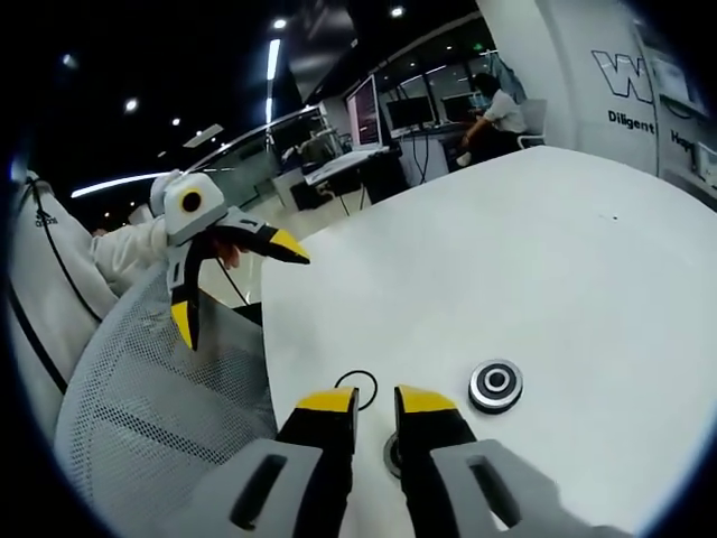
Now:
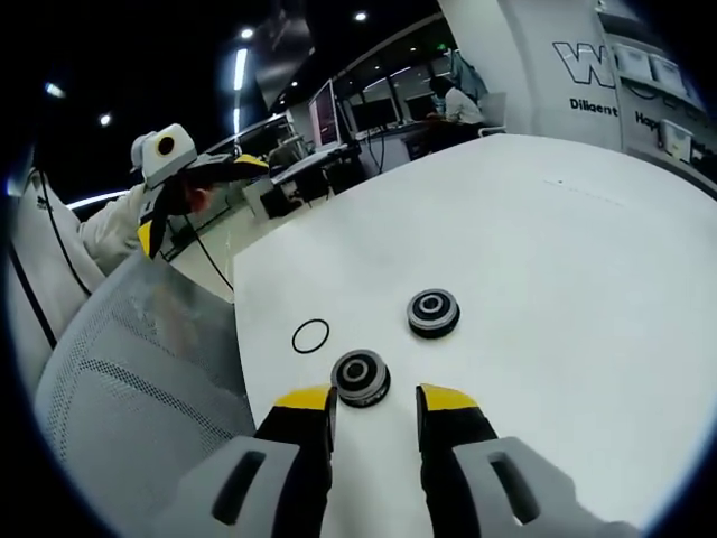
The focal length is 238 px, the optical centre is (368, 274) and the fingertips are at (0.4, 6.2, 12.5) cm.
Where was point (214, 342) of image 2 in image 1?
[240, 367]
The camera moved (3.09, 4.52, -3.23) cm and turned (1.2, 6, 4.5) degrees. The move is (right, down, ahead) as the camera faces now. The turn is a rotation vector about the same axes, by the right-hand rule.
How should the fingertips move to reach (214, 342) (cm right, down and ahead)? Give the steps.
Match in image 1: (240, 367)
Lens distortion: too large to triangulate
Depth by eye ~ 25.7 cm
Right of the camera ~ -20.3 cm
Down from the camera ~ 8.9 cm
Offset = (right, down, depth) - fingertips = (-20.3, 8.9, 25.7) - (0.4, 6.2, 12.5) = (-20.7, 2.7, 13.2) cm
Between the fingers? no
